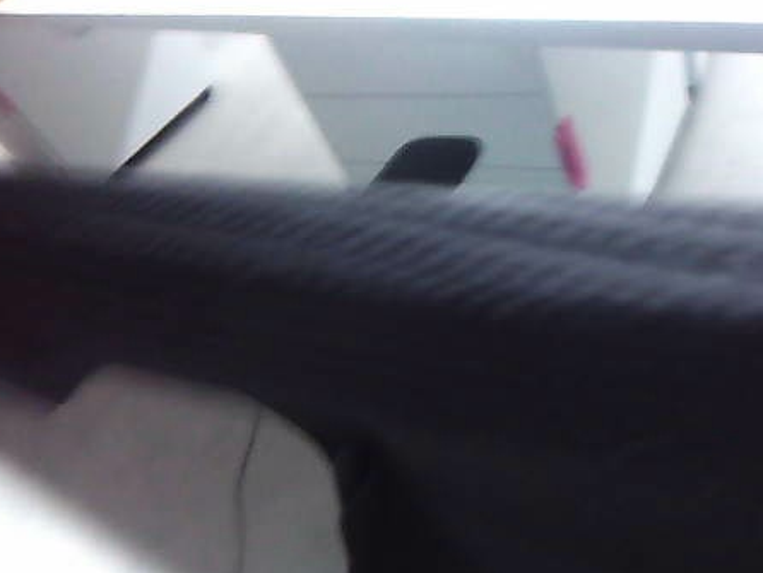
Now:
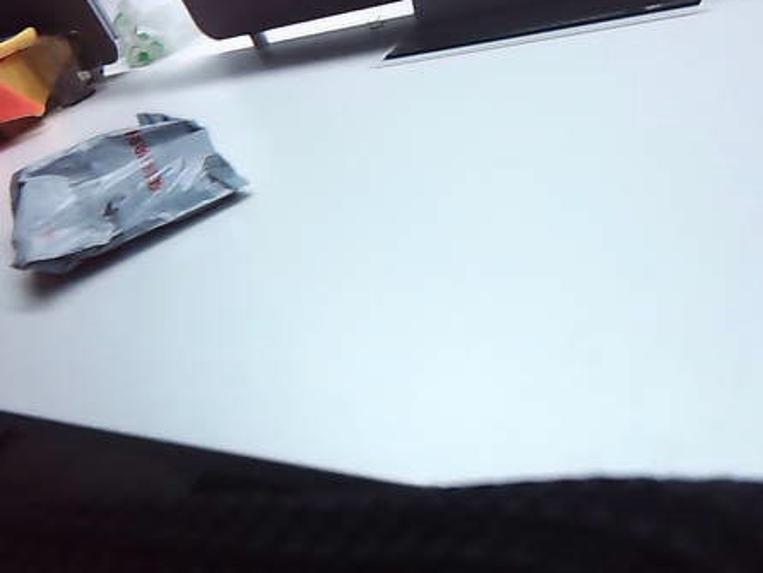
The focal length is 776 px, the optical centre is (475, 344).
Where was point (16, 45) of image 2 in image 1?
out of view
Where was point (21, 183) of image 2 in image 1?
out of view
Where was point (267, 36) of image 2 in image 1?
out of view
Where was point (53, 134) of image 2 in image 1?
out of view
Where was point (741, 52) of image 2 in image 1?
out of view
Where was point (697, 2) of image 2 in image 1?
out of view
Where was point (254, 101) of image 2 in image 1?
out of view
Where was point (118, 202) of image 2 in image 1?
out of view
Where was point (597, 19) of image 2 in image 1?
out of view
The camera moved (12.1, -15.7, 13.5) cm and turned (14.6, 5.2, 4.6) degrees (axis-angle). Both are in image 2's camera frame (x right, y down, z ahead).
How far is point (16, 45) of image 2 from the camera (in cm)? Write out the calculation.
Same point in image 1: out of view, so can't triangulate
Depth ≈ 133.6 cm
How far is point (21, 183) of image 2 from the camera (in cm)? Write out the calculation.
Same point in image 1: out of view, so can't triangulate
Depth ≈ 83.2 cm
